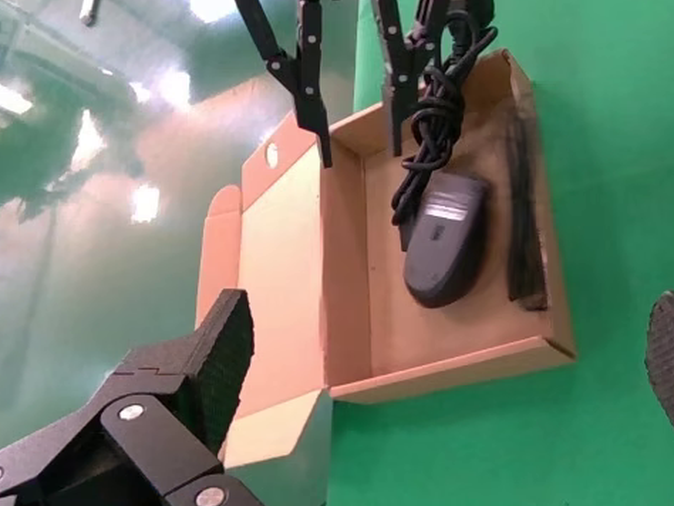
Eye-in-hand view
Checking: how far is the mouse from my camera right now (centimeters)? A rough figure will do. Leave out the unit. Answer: 45
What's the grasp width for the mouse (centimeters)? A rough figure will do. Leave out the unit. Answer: 6
